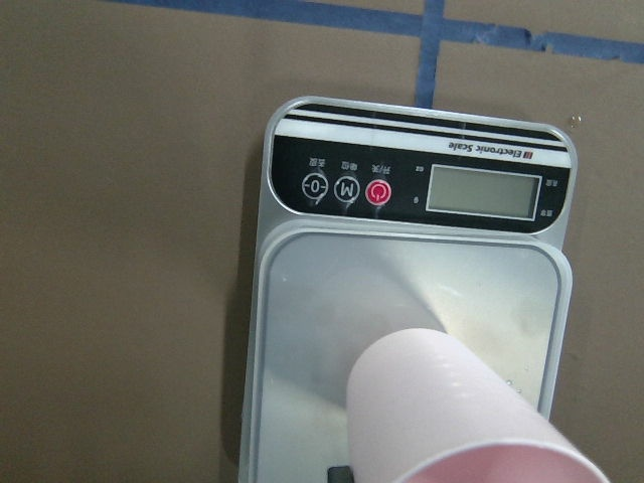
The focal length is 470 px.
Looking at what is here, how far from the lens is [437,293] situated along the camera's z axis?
0.210 m

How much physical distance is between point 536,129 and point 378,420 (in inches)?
5.94

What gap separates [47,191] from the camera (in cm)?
21.8

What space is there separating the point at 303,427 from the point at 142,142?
15.2 centimetres

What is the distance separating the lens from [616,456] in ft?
0.923

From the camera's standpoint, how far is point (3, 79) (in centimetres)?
20.7

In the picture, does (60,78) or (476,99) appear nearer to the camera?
(60,78)

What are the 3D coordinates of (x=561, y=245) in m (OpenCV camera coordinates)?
(0.118, 0.000, 0.230)

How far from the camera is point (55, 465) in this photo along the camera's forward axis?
243mm

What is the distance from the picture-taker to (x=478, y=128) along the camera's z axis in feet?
0.699

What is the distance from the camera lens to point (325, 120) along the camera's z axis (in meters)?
0.206

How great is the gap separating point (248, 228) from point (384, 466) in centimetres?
13.3

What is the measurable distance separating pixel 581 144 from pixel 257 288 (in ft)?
0.596

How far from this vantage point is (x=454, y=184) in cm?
21.7

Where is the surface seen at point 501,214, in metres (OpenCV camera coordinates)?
(0.085, -0.014, 0.222)

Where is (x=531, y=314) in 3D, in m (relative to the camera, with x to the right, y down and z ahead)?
(0.097, 0.033, 0.217)

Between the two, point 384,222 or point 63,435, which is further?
point 63,435

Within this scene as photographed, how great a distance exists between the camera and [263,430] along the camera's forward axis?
0.700 feet

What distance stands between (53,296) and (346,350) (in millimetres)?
144

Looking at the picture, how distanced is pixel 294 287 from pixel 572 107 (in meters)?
0.169

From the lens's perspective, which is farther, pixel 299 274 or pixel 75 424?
pixel 75 424

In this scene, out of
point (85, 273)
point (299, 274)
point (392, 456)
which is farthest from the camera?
point (85, 273)

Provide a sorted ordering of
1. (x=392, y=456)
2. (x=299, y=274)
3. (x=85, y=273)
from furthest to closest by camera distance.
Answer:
(x=85, y=273)
(x=299, y=274)
(x=392, y=456)
